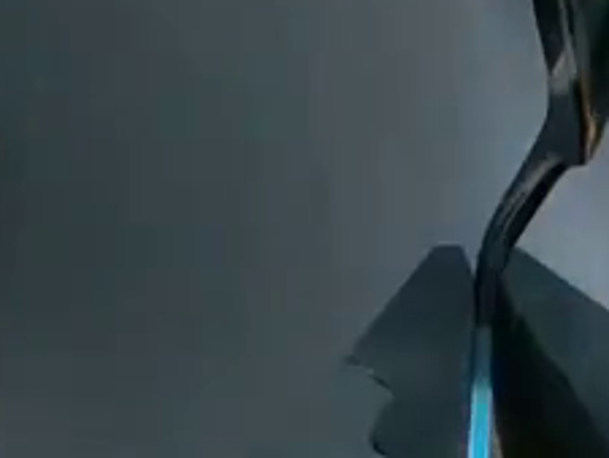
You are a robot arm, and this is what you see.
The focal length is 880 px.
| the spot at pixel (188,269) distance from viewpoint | 33.5 cm |
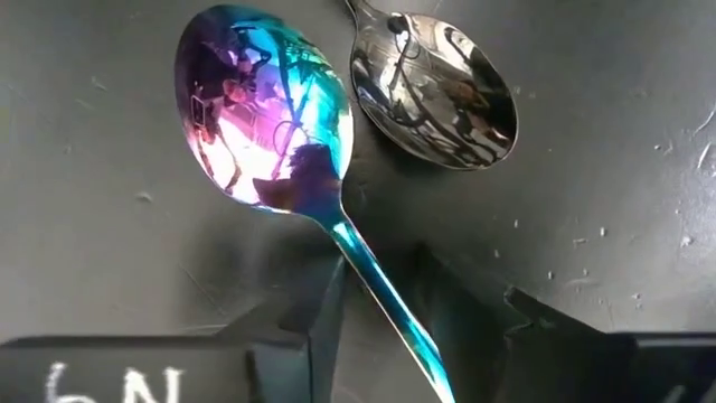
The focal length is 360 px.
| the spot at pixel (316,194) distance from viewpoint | 7.8 cm |
